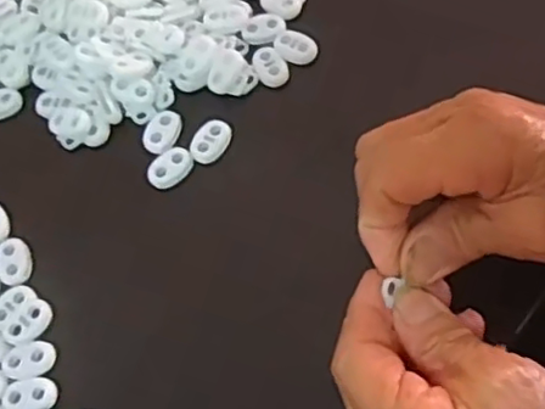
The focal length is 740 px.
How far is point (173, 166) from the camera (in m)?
0.345
